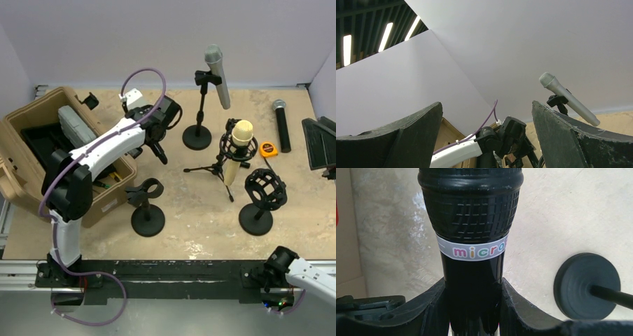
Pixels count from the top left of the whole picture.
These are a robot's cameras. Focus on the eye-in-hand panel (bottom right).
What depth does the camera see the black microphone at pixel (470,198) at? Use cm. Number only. 7.4
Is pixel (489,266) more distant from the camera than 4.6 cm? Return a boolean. True
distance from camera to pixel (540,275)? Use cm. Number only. 29.4
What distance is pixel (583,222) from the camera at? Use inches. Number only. 11.9
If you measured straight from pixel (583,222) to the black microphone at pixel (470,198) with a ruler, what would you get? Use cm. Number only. 28.2
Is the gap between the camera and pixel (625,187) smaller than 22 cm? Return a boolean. False
